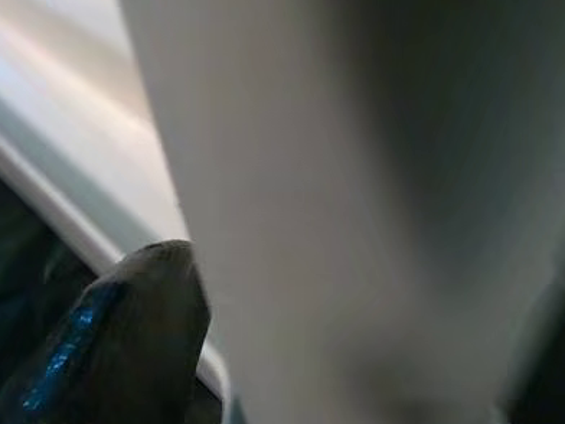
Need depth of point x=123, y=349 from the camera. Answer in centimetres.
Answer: 7 cm
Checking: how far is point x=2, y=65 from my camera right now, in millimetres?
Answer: 218 mm
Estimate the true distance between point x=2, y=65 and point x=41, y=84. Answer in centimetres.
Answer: 2 cm
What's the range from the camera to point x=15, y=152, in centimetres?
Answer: 19 cm
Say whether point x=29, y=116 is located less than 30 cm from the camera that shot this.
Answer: yes
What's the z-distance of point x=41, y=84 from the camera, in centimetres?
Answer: 21 cm
